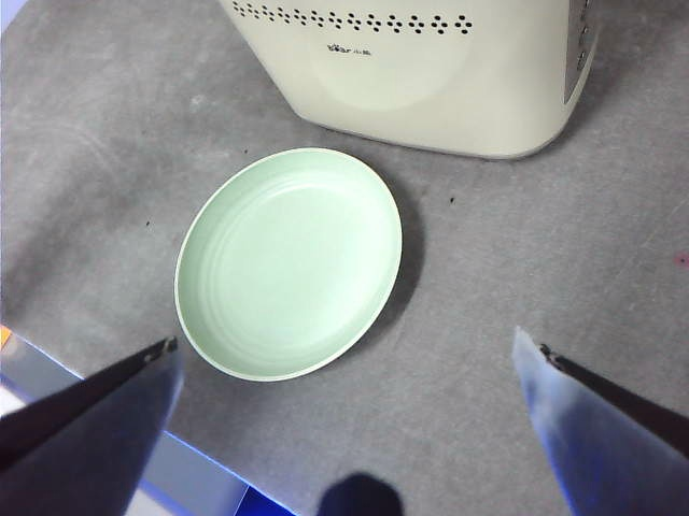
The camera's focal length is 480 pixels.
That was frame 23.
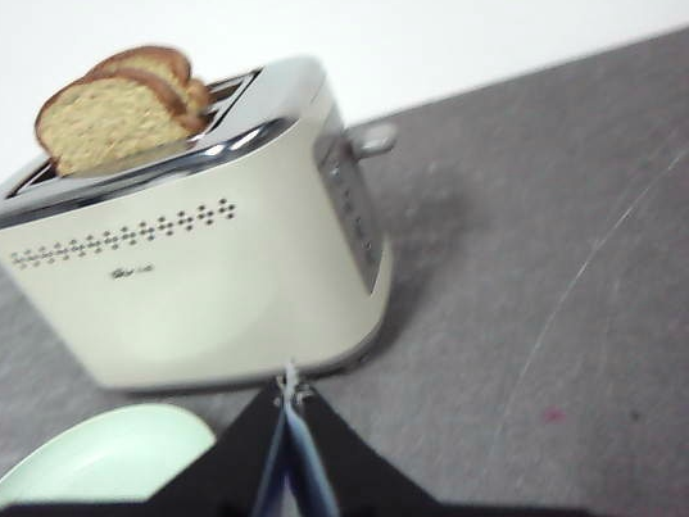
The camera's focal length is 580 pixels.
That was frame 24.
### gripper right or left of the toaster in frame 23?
Left.

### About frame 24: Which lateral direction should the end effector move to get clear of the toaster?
Right.

